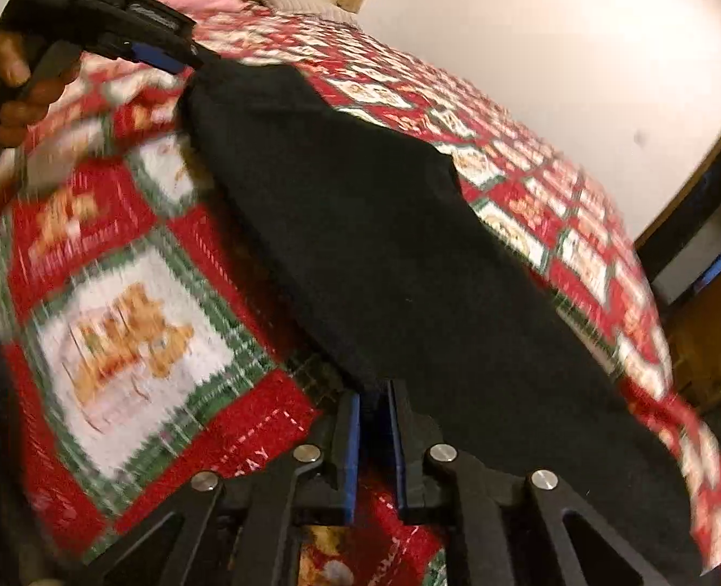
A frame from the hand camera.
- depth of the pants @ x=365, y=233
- Its depth is about 16.6 cm.
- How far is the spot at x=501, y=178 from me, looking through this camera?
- Close to 33.6 cm.
